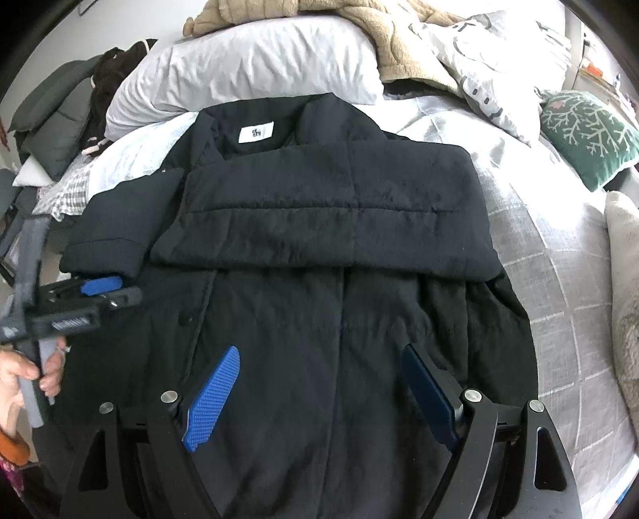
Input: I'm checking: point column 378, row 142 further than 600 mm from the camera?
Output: No.
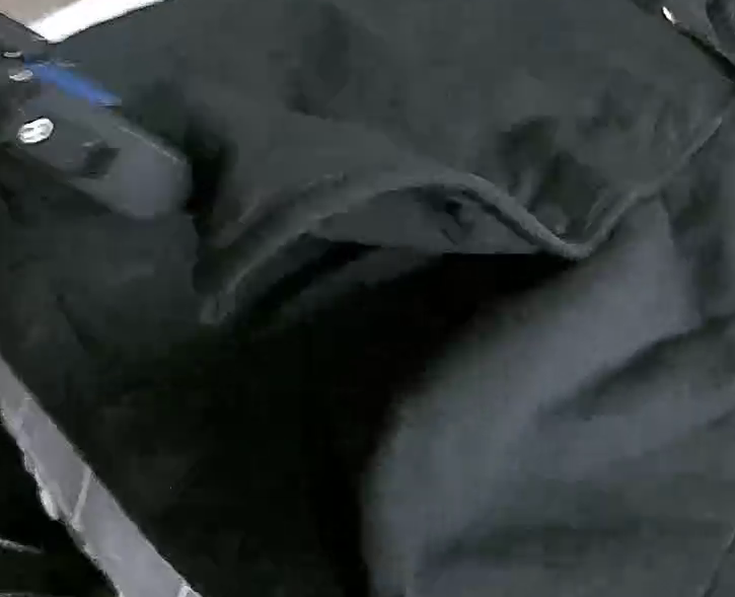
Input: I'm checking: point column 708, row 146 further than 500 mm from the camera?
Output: No.
